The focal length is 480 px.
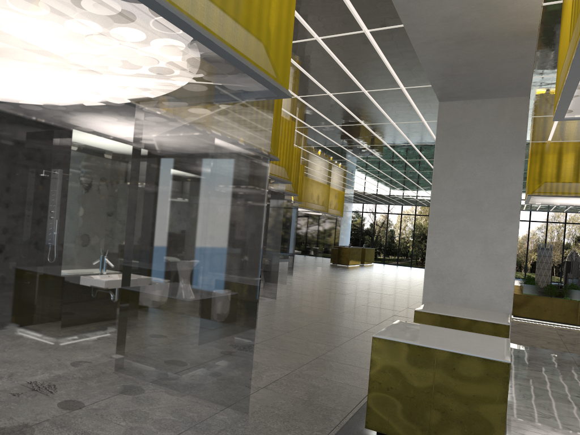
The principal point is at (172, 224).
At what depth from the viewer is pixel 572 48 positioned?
4822 mm

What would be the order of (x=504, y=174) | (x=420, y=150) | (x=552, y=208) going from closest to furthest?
1. (x=504, y=174)
2. (x=420, y=150)
3. (x=552, y=208)

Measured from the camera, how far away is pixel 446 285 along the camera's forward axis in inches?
407

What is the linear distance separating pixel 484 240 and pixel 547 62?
11.8 feet

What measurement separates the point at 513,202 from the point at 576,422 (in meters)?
4.67

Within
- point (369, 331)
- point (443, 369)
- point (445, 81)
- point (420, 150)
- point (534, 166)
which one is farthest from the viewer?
point (420, 150)

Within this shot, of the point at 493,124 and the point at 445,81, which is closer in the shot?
the point at 445,81

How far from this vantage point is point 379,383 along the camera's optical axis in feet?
17.7

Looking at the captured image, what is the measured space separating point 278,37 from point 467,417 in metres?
4.50

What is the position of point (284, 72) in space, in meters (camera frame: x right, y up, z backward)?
(1.33, 1.80, -5.71)

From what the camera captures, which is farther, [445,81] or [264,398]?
[445,81]

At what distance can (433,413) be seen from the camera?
5080 mm

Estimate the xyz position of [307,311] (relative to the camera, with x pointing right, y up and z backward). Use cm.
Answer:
(394, -252, -1413)

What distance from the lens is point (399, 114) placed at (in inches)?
545

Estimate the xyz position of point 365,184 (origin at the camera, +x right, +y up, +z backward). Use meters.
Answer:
(12.91, 2.68, -32.39)

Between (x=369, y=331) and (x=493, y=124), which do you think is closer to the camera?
(x=493, y=124)

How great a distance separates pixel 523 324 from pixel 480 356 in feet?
43.1

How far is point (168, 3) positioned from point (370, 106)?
11109mm

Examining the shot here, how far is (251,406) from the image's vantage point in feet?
20.0

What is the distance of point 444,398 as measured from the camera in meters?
5.03

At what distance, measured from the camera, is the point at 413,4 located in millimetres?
6355

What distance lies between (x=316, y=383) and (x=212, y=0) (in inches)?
220

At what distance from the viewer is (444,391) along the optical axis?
5031 millimetres
